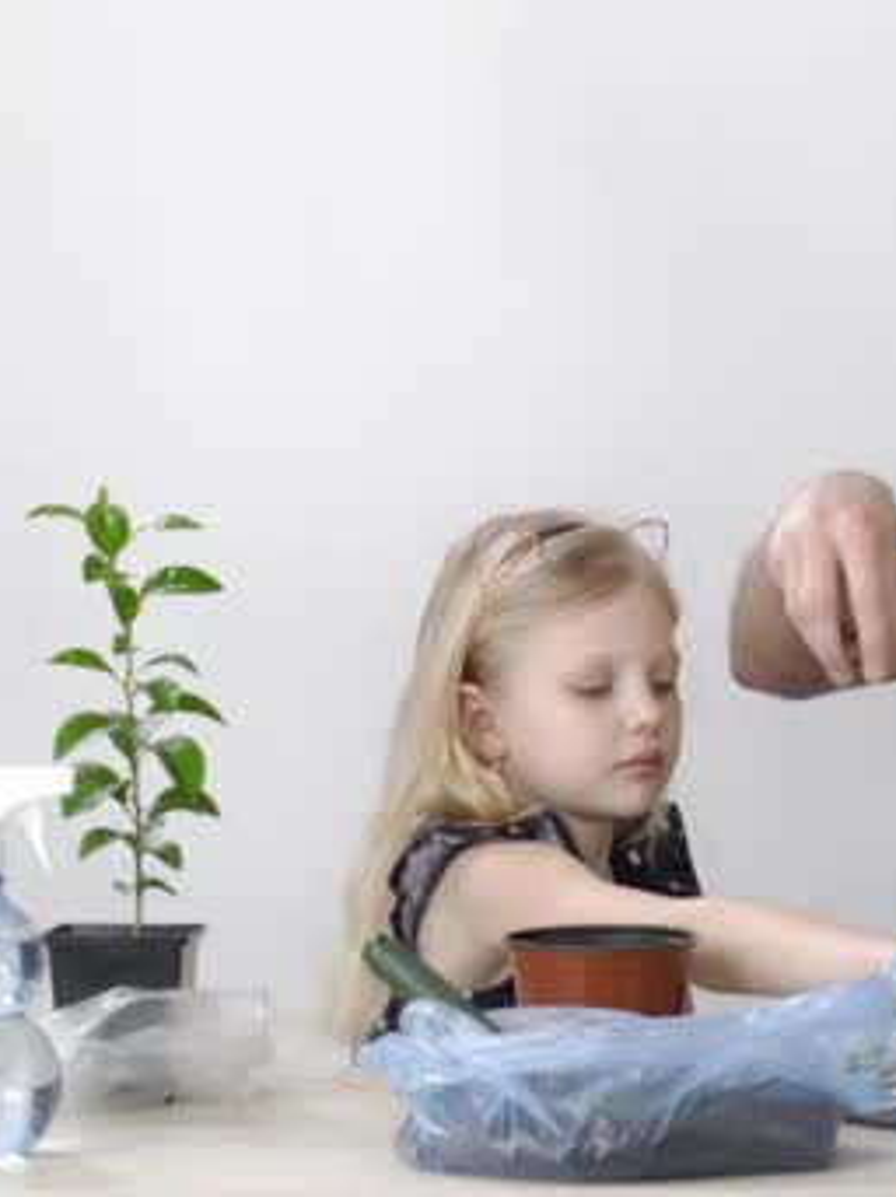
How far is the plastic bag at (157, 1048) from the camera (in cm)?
372.6
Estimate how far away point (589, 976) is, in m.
3.680
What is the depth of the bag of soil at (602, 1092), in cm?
340.4
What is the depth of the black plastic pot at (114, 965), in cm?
394.8
